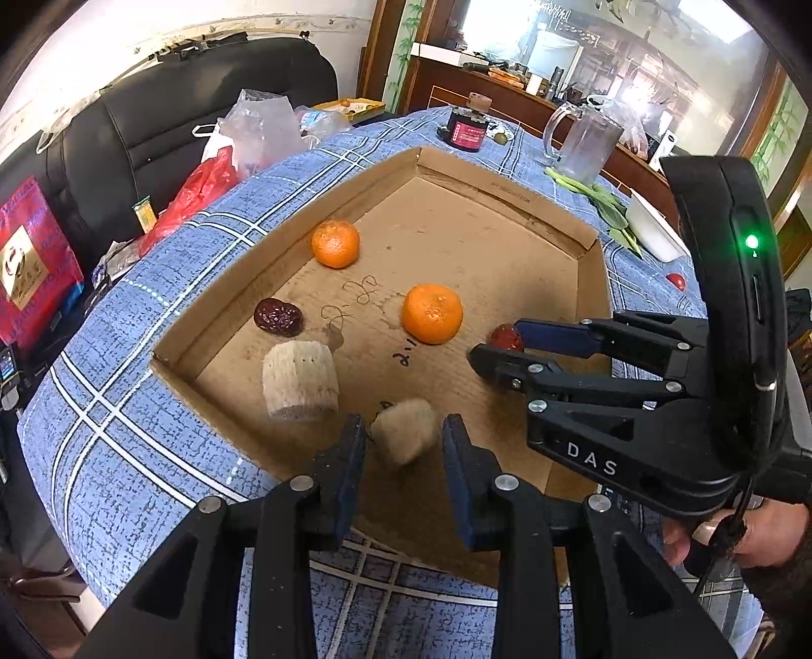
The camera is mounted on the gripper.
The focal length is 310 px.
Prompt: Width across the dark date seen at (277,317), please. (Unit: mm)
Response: I'd estimate 18mm.

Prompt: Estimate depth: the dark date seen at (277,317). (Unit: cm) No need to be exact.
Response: That's 15cm.

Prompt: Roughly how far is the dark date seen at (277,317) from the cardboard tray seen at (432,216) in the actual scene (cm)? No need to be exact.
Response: About 17cm apart.

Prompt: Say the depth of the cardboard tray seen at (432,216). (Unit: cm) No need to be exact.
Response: 26cm.

